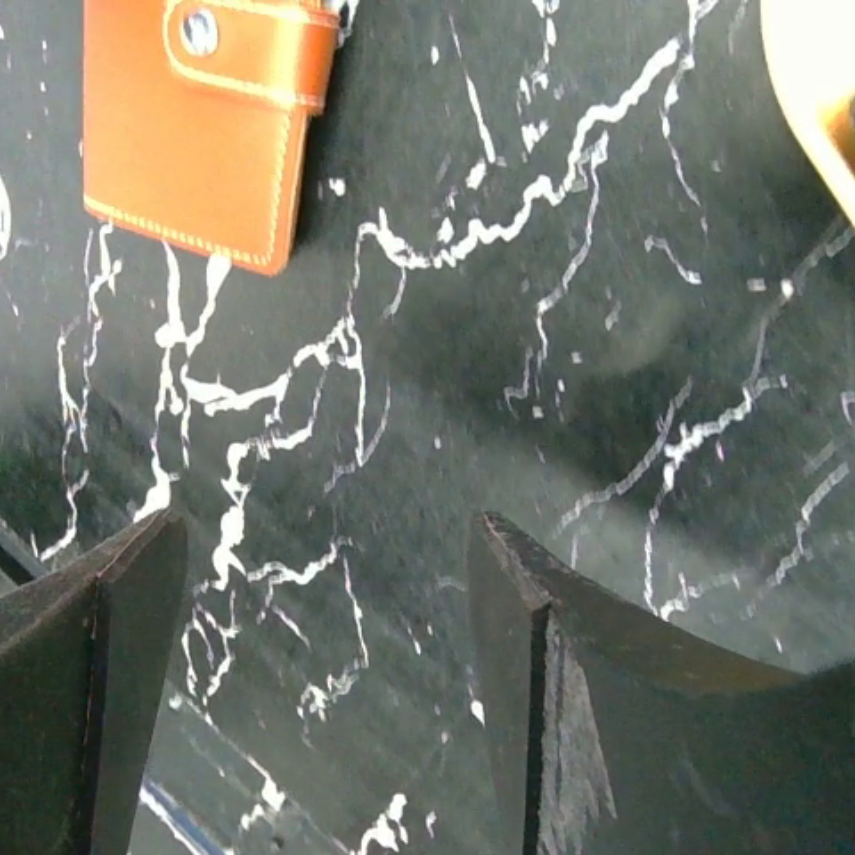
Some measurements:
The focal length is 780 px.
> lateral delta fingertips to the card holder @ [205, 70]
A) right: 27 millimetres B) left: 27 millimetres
B
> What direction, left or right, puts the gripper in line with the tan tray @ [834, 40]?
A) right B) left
A
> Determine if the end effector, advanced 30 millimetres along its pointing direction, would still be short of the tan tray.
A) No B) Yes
B
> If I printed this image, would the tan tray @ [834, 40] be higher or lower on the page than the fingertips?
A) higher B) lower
A
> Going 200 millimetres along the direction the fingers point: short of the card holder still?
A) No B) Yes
A
